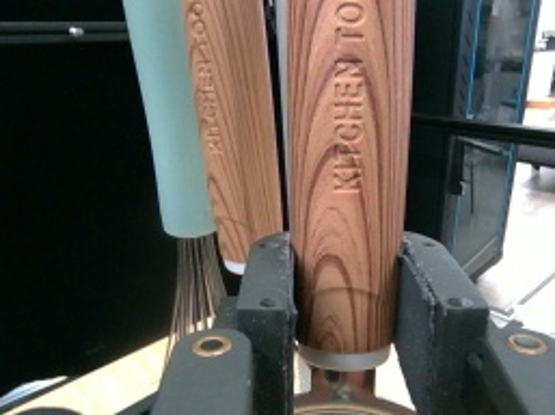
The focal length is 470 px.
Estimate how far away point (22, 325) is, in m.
1.098
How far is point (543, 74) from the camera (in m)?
4.639
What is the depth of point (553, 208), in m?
2.899
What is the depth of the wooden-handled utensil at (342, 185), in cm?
9.1
